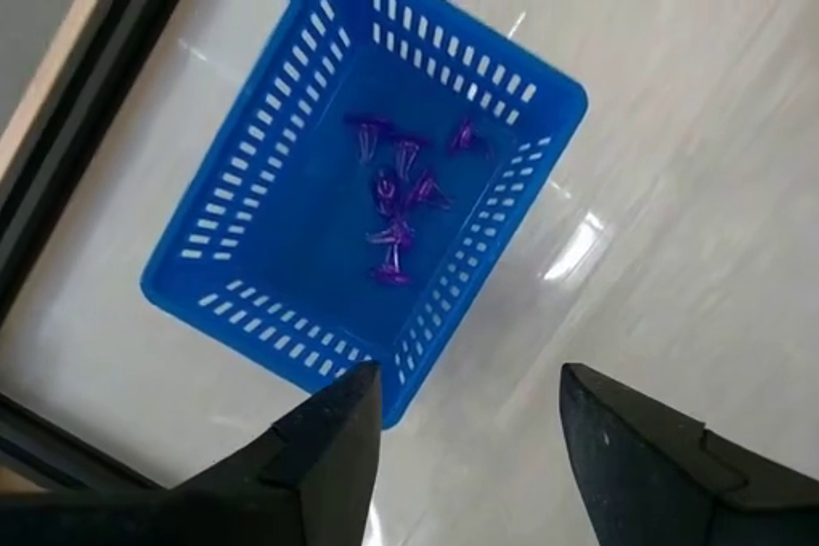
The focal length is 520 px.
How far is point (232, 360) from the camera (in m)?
0.259
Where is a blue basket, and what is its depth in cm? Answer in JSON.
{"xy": [262, 262], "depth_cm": 24.7}
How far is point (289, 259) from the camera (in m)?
0.248
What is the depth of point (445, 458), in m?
0.265
